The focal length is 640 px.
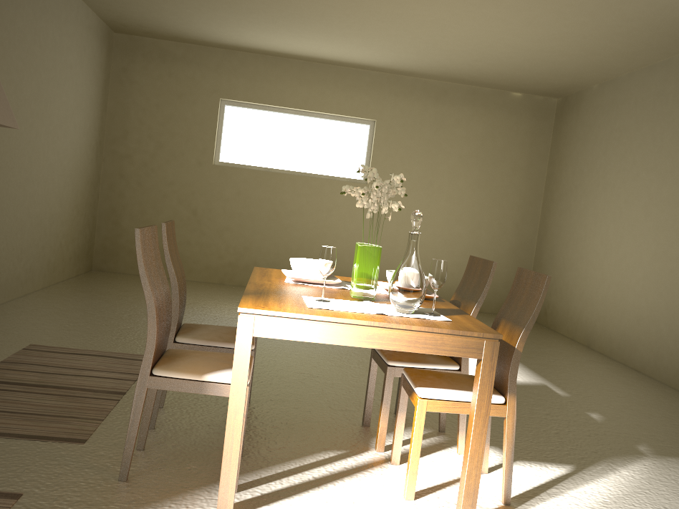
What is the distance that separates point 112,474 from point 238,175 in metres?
5.94

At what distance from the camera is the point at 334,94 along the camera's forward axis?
27.0 feet

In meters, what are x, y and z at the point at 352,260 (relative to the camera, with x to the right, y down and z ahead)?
(0.18, 0.09, 8.44)

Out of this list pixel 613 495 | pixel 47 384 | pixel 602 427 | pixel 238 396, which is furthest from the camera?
pixel 602 427

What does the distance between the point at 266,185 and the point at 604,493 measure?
19.8ft

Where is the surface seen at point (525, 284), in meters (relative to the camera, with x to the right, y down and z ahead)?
(0.85, 0.14, 2.88)

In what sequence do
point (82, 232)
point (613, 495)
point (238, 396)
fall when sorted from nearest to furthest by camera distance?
point (238, 396), point (613, 495), point (82, 232)

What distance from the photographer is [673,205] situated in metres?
5.71

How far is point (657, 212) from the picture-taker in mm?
5934

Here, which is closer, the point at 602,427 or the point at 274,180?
the point at 602,427

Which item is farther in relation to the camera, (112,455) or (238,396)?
(112,455)

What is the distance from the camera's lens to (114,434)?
301 centimetres

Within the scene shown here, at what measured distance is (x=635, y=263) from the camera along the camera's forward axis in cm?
620

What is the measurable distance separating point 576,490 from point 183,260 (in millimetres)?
6193

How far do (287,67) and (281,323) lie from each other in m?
6.41

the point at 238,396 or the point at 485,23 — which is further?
the point at 485,23

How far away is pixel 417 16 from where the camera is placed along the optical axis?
5777 mm

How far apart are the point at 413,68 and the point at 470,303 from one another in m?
5.21

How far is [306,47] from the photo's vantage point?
7450 mm

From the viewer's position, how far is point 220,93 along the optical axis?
26.6 feet

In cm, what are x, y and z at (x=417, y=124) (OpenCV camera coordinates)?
(102, -172, 836)

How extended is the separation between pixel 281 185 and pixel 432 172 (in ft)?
6.56

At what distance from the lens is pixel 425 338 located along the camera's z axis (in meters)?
2.39
